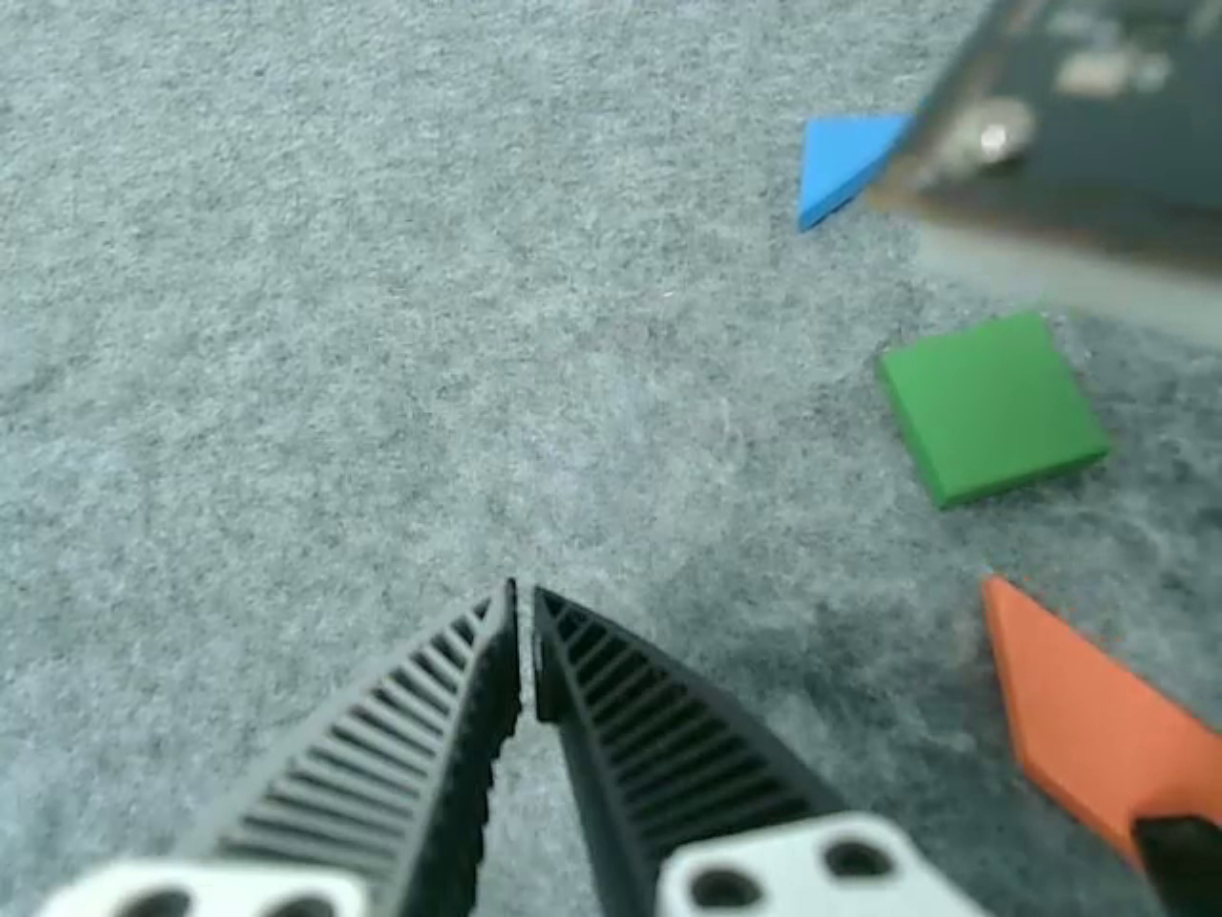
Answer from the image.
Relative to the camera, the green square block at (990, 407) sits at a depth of 18.3 cm.
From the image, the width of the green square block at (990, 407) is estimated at 3.6 cm.
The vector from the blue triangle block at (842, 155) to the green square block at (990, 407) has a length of 8.4 cm.
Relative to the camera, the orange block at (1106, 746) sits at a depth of 14.9 cm.
